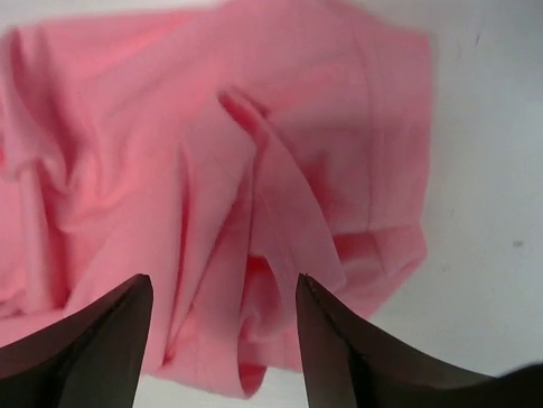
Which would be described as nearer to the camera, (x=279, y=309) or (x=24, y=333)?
(x=279, y=309)

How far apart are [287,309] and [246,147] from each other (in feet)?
0.267

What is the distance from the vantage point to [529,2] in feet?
0.547

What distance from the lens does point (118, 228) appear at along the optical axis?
0.744 feet

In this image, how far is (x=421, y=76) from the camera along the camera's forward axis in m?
0.181

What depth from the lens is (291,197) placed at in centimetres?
19.9

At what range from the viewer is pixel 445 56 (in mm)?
177

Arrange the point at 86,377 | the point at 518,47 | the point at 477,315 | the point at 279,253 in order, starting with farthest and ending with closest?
1. the point at 477,315
2. the point at 279,253
3. the point at 518,47
4. the point at 86,377

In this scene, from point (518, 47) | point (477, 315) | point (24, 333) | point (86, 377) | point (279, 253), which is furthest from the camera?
point (24, 333)

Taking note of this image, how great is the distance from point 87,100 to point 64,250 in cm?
8.8

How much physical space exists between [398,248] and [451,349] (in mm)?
78

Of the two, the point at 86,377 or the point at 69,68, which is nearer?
the point at 86,377

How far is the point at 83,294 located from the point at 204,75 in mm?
140

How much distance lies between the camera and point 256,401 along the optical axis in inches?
11.10

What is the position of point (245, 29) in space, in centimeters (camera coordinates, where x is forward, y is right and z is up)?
(17.8, -1.0, 6.9)

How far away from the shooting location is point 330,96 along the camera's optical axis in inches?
7.38

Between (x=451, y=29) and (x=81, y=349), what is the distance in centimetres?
16.7

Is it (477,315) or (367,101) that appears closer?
(367,101)

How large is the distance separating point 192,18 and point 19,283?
0.188m

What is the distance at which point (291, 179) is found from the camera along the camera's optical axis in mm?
197

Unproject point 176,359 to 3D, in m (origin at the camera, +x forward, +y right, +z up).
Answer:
(0.226, -0.051, -0.083)

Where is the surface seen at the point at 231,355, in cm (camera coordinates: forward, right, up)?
(21.8, -2.1, -7.7)

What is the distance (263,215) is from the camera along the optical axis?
0.203 meters
